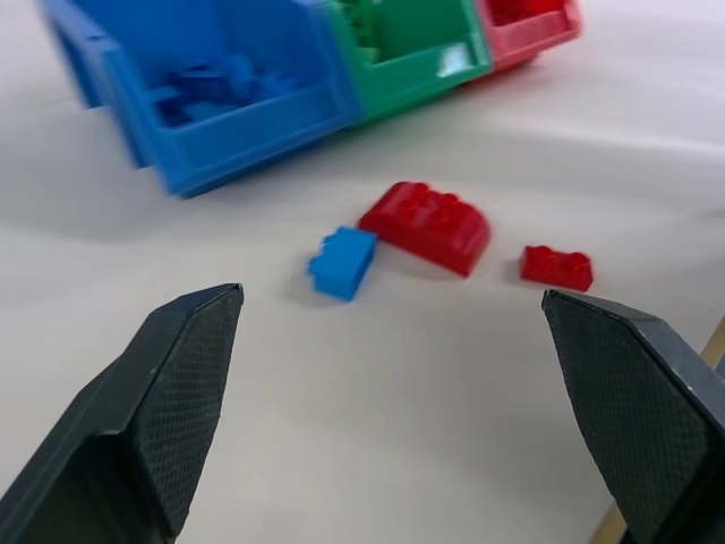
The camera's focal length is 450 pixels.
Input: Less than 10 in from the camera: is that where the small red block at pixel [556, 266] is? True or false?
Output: true
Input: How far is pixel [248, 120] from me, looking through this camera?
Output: 8.9 in
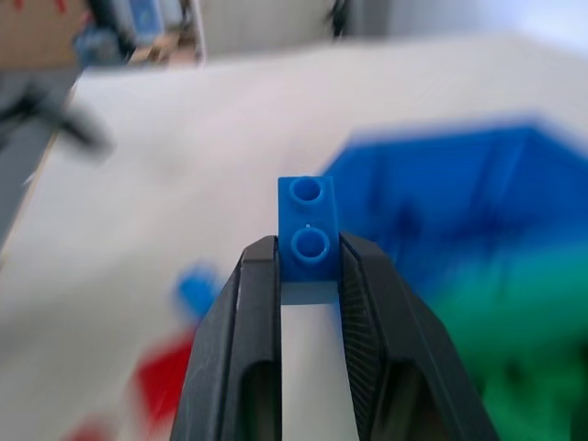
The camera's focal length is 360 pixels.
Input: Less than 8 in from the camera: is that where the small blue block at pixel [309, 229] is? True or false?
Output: true
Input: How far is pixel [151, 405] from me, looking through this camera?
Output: 7.2 in
